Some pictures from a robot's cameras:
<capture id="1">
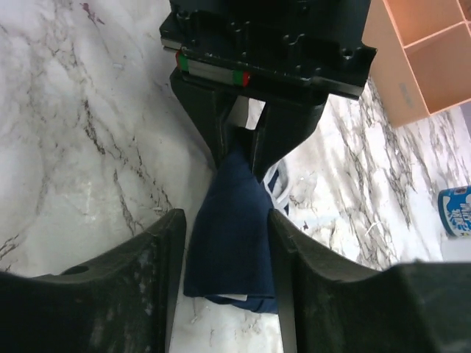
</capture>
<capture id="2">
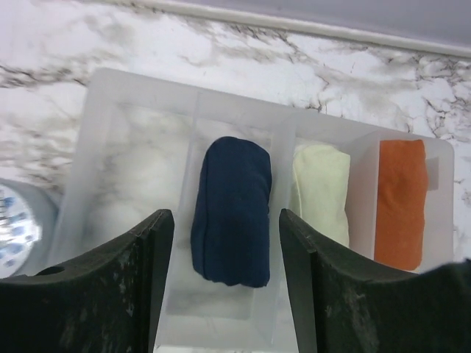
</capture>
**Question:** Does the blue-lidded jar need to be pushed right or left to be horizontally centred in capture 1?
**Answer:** left

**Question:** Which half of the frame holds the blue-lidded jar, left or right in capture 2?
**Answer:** left

